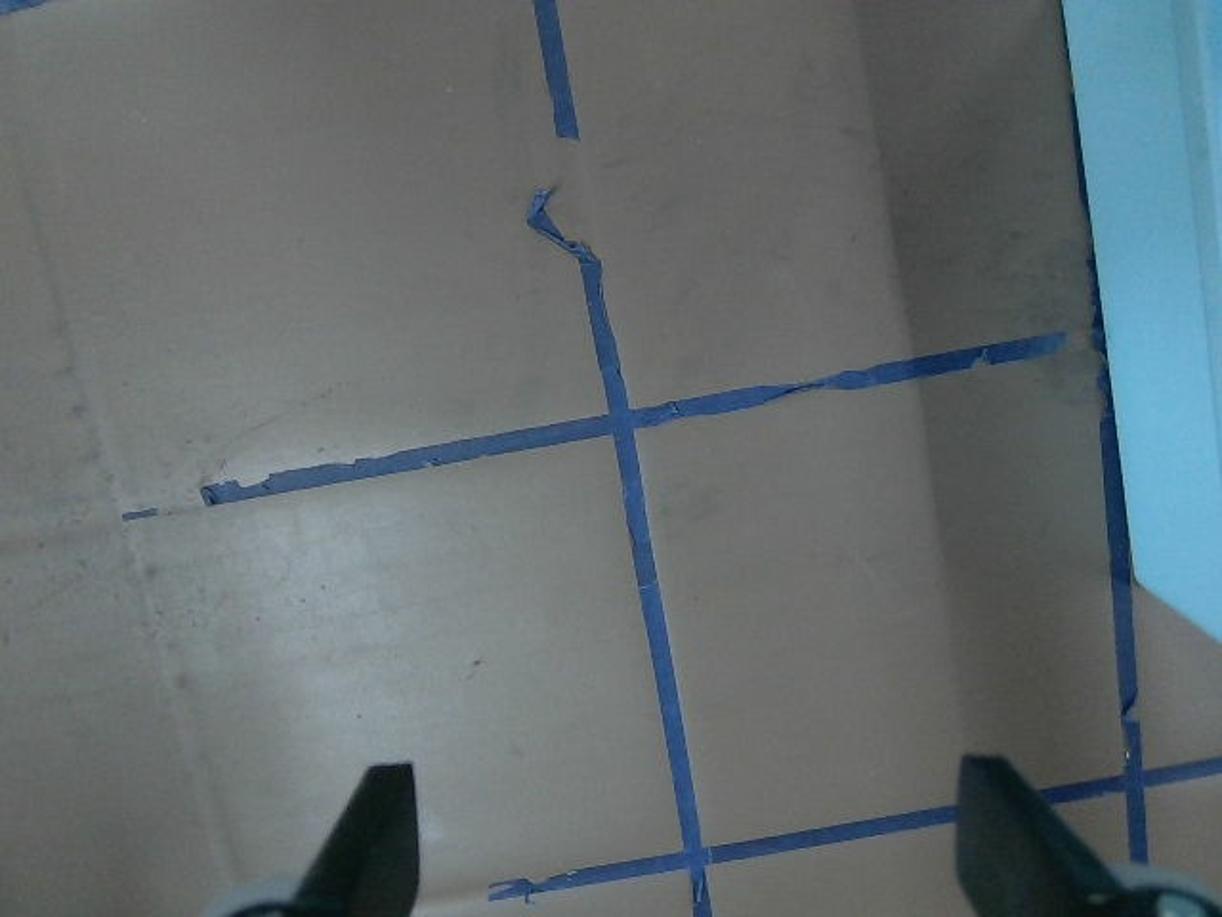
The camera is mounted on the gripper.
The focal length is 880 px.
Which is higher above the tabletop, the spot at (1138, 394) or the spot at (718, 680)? spot at (1138, 394)
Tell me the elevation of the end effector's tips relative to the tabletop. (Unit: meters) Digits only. 0.283
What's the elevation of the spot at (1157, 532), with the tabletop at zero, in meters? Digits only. 0.033
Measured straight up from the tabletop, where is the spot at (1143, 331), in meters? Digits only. 0.039
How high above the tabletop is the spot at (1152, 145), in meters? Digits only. 0.064
